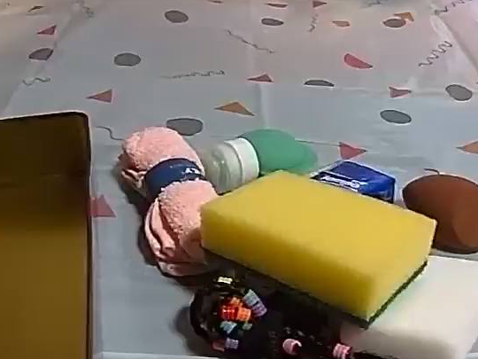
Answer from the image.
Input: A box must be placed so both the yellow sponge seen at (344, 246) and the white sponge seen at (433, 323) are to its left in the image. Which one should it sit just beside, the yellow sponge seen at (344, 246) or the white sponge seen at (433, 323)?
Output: the white sponge
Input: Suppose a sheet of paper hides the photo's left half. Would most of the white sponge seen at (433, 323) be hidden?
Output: no
